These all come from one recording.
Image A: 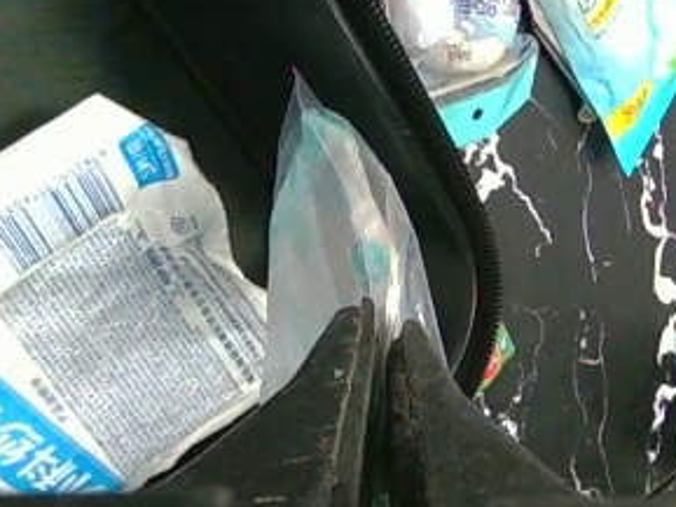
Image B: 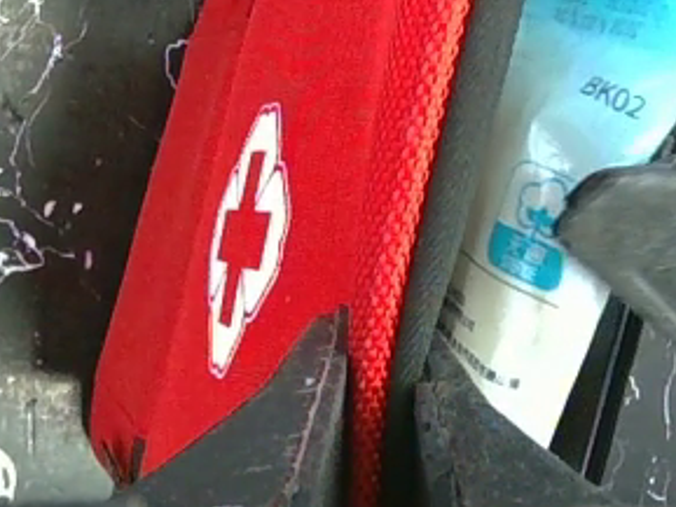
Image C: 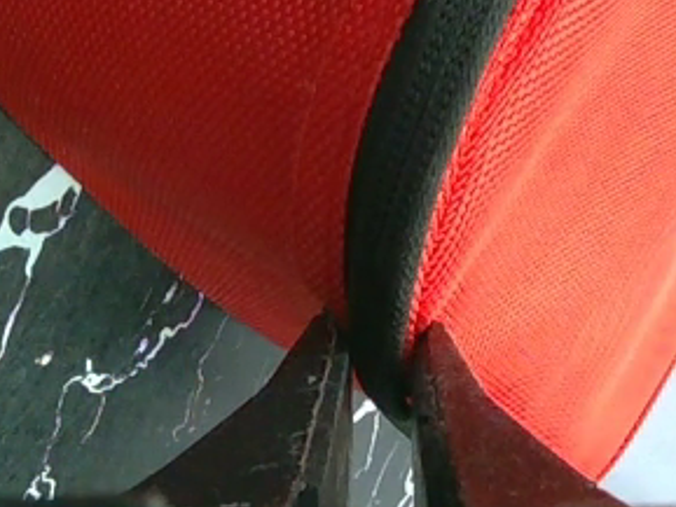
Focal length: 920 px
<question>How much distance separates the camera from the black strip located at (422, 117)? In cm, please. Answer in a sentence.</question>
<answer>It's roughly 10.2 cm from the lens.</answer>
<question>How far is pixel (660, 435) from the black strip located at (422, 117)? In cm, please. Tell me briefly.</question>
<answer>About 81.2 cm, straight-line.</answer>
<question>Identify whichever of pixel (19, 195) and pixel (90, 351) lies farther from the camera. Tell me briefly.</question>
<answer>Farther: pixel (90, 351)</answer>
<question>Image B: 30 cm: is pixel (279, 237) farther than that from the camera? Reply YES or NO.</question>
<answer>NO.</answer>
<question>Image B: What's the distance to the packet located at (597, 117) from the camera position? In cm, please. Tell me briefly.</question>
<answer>Estimated at 14.2 cm.</answer>
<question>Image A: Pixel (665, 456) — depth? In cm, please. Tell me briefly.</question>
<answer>Maybe 46.2 cm.</answer>
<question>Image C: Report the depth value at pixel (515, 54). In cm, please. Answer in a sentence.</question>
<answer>The camera is 10.7 cm from pixel (515, 54).</answer>
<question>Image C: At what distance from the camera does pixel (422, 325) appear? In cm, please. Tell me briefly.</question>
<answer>Roughly 12.6 cm.</answer>
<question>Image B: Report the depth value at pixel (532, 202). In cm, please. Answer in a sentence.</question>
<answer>I'd estimate 14.5 cm.</answer>
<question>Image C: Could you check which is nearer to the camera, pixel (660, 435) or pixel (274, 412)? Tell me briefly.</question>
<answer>Pixel (274, 412), it seems.</answer>
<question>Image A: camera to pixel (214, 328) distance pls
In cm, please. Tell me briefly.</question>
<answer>Roughly 23.5 cm from the viewpoint.</answer>
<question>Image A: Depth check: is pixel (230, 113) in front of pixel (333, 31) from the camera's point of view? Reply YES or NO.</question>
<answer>NO.</answer>
